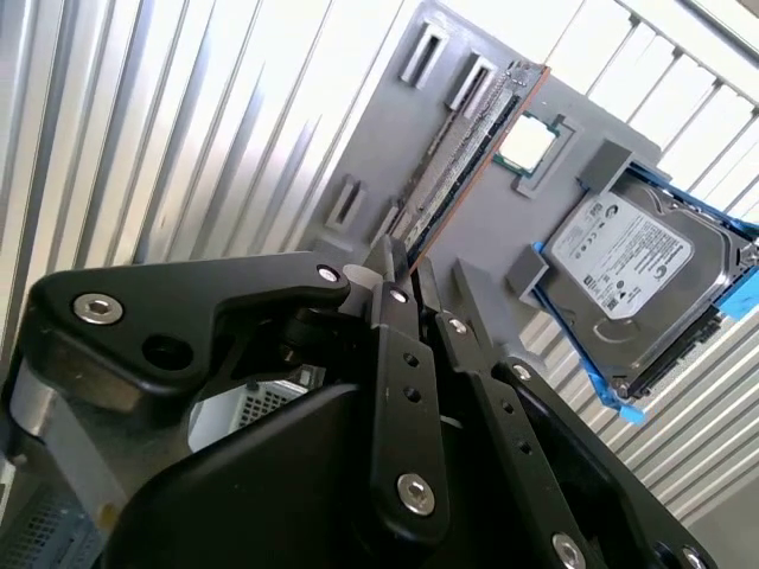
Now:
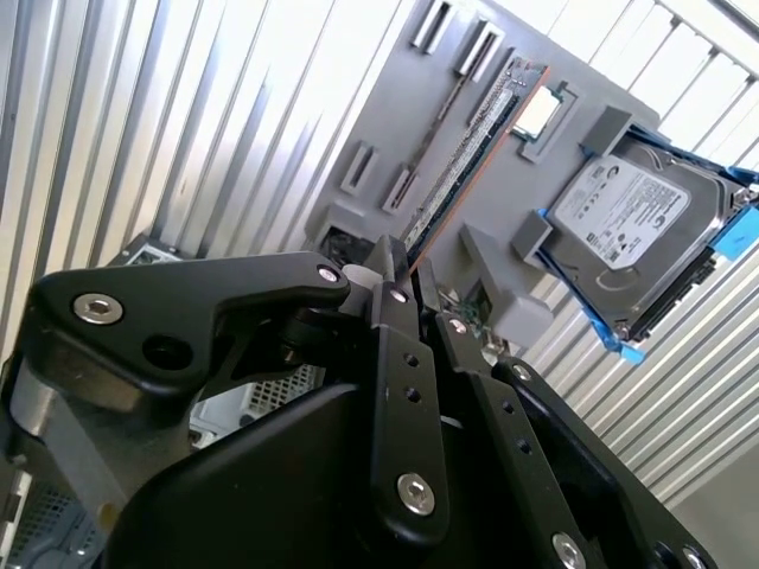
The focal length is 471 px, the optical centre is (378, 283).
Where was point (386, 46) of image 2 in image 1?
[374, 76]
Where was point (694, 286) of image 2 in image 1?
[697, 344]
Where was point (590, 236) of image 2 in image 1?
[587, 279]
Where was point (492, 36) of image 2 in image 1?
[484, 70]
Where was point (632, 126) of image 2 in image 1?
[632, 163]
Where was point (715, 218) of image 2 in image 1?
[721, 275]
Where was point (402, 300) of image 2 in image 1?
on the gripper
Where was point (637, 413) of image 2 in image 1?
[636, 445]
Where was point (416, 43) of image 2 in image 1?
[405, 77]
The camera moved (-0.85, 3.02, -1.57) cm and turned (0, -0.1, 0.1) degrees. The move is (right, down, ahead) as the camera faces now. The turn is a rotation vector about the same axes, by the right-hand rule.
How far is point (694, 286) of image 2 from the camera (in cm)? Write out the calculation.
Same point in image 1: (697, 344)
Lens distortion: small
Without the rotation = (697, 344) rotated by (0, 0.1, -0.1) degrees = (698, 344)
Parallax in y = 344 - 286 = 58 px
Pixels from centre = 344 - 283 = 61 px
Depth = (focal length * move down - pixels from centre * move ahead) / parallax = (471 * 3.02 - 61 * (-1.57)) / 58 = (1422.42 - (-95.77)) / 58 = 1518.19 / 58 = 26.2 cm
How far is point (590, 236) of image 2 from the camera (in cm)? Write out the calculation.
Same point in image 1: (587, 279)
Lens distortion: small
Without the rotation = (587, 279) rotated by (0, 0.1, -0.1) degrees = (588, 279)
Parallax in y = 279 - 236 = 43 px
Pixels from centre = 279 - 283 = -4 px
Depth = (focal length * move down - pixels from centre * move ahead) / parallax = (471 * 3.02 - (-4) * (-1.57)) / 43 = (1422.42 - 6.28) / 43 = 1416.14 / 43 = 32.9 cm
